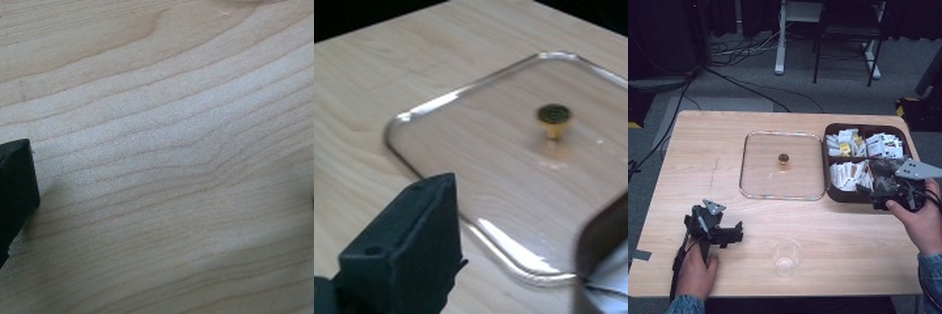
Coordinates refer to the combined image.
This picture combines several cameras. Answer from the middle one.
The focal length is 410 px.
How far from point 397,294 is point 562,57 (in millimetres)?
469

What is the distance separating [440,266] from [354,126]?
370 mm

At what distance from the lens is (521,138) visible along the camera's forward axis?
0.39 metres

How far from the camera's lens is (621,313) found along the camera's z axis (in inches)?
8.22

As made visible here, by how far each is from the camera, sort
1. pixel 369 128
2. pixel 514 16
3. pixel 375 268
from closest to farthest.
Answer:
pixel 375 268, pixel 369 128, pixel 514 16

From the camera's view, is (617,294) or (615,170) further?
(615,170)

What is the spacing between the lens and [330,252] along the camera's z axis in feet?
1.05

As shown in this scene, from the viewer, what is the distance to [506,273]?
0.28 metres

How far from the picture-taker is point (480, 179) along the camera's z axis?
1.164ft

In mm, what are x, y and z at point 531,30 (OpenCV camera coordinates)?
(84, -174, 565)

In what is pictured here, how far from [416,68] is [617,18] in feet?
4.57

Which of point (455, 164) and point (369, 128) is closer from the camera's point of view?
point (455, 164)

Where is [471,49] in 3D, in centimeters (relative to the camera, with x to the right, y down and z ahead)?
(0.3, -13.7, 53.9)

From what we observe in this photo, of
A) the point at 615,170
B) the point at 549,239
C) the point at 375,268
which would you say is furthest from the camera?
the point at 615,170

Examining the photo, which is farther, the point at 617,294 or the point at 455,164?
the point at 455,164

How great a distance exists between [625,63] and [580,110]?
0.12 meters

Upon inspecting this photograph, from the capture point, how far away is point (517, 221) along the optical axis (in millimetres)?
314

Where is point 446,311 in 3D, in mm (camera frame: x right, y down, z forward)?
(-14, 98, 267)

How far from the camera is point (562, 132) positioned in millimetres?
387

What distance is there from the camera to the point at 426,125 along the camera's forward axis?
0.42 meters

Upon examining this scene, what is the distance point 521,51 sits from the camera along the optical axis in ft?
1.71

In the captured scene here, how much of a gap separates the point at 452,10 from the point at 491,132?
1.020 ft
